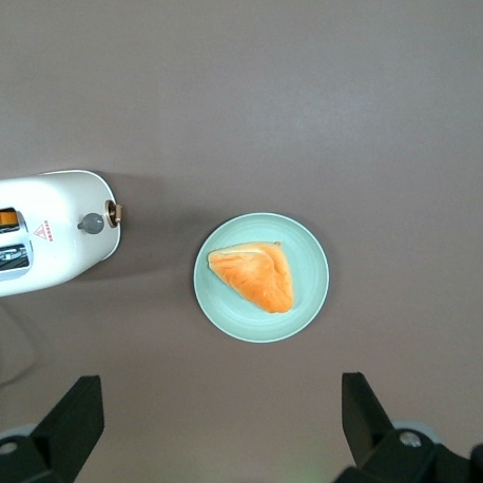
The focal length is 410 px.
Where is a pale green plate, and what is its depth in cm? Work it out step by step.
Location: (233, 314)
Edge pixels: (194, 277), (328, 277)
Span in pixels = 328 - 194 = 134 px
True span ≈ 20.0 cm
Distance = focal length * true span / span in pixels = 410 * 20.0 / 134 = 61.2 cm
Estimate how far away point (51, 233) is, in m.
0.44
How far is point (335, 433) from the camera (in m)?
0.67
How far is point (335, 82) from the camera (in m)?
0.58
